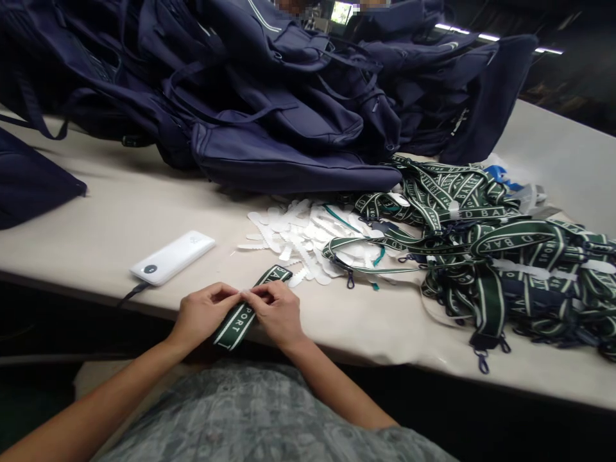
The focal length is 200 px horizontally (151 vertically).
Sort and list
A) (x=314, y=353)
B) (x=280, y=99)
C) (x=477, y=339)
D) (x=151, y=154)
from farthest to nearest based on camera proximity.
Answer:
(x=151, y=154) > (x=280, y=99) > (x=477, y=339) > (x=314, y=353)

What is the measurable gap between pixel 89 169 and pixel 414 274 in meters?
0.918

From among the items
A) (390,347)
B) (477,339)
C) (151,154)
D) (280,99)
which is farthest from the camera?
(151,154)

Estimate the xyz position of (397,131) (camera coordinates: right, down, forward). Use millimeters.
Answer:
(275, -407, 636)

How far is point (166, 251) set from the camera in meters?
0.379

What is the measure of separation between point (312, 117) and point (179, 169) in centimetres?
42.8

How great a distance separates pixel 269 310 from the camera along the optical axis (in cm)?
31.2

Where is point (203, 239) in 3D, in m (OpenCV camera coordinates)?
(-0.225, 0.025, 0.418)

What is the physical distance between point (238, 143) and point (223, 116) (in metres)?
0.136

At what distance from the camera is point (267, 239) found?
0.479m

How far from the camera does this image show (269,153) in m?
0.424

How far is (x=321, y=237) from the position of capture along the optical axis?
19.62 inches

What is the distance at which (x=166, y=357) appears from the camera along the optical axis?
239 mm

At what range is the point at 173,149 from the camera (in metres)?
0.484

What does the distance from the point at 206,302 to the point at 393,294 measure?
376mm

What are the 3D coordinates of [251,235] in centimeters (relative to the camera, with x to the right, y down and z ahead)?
(-13.7, 1.3, 47.8)

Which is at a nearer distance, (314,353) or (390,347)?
(314,353)

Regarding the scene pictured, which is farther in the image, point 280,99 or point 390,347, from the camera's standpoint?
point 280,99

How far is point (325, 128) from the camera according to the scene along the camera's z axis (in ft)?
1.775

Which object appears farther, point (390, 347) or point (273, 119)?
point (273, 119)

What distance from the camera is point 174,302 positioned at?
347 millimetres

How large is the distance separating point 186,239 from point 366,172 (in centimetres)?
46.1

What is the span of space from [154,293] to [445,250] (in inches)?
23.58
